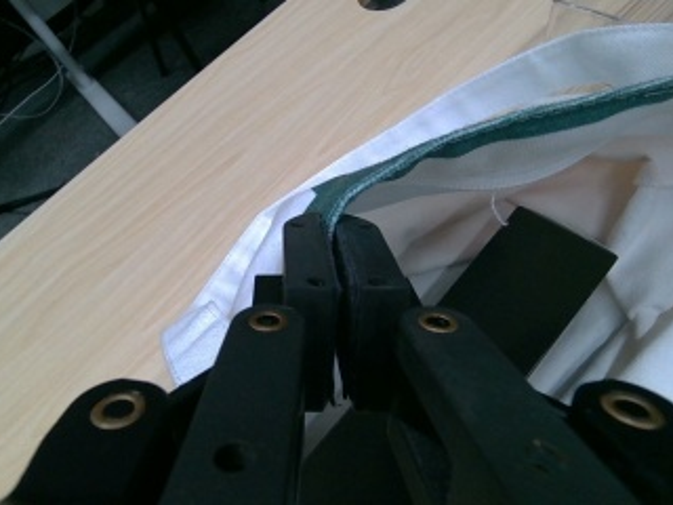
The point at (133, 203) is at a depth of 36.1 centimetres.
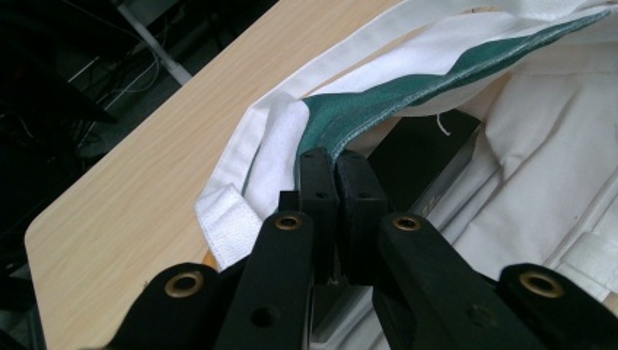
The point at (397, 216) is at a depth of 7.9 centimetres.
